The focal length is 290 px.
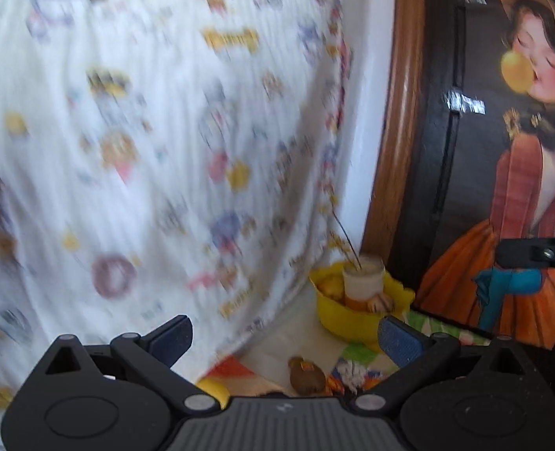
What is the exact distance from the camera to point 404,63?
0.553m

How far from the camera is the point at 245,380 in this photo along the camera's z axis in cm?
41.7

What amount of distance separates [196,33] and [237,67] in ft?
0.186

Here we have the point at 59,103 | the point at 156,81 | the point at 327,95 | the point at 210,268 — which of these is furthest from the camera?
the point at 327,95

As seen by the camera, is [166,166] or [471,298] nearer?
[166,166]

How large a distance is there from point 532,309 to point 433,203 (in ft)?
1.663

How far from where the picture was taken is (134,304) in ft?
0.701

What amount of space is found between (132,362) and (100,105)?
17.7 centimetres

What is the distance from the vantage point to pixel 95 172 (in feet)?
0.570

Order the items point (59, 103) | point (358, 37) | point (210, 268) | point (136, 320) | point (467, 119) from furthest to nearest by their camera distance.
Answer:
point (467, 119), point (358, 37), point (210, 268), point (136, 320), point (59, 103)

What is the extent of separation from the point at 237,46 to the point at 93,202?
19.9cm

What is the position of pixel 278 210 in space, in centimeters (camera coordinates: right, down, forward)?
(0.1, -1.9, 35.8)

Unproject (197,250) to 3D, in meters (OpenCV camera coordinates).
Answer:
(-0.074, 0.022, 0.262)

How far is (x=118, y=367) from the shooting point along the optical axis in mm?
80

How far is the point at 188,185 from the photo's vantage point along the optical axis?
240 mm

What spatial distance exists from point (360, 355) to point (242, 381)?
23.6 cm

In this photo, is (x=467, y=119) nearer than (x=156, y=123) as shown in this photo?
No

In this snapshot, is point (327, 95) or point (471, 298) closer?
point (327, 95)

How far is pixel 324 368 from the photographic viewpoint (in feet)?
1.534

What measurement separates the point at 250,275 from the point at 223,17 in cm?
29.0

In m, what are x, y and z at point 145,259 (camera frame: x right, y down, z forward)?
(-0.106, 0.026, 0.217)

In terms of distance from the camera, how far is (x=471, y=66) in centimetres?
63.0

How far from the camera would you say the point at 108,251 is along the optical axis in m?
0.190
